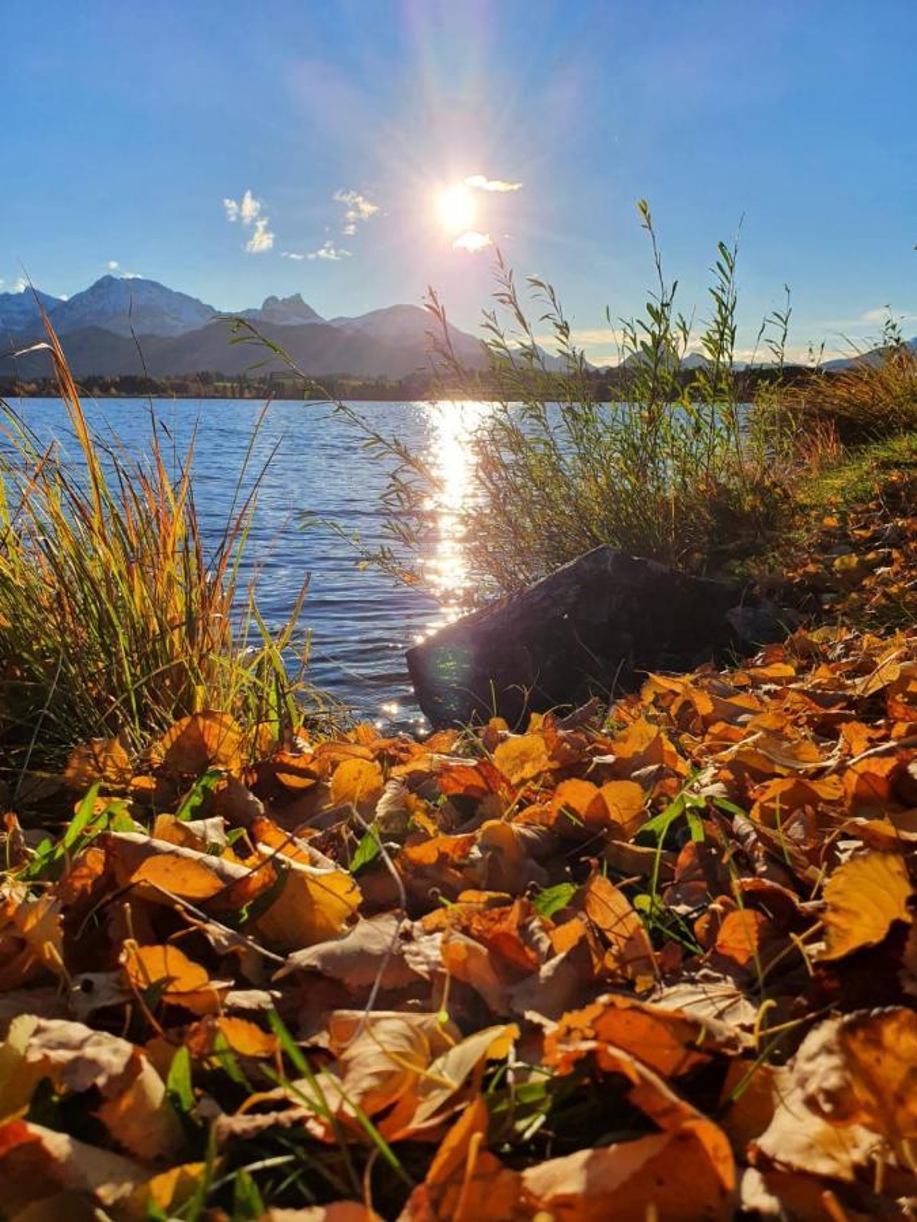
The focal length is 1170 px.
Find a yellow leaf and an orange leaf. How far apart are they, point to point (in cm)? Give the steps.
Yellow leaf: pixel (309, 906), depth: about 61.4 cm
Orange leaf: pixel (170, 976), depth: about 57.4 cm
Difference in the image plane: about 6.7 cm
Depth difference = 61.4 - 57.4 = 4.0 cm
Distance = sqrt(difference in the image plane^2 + depth difference^2) = sqrt(6.7^2 + 4.0^2) = 7.8 cm
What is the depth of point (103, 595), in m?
0.863
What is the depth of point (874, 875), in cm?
55.6
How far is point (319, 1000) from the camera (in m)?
0.581
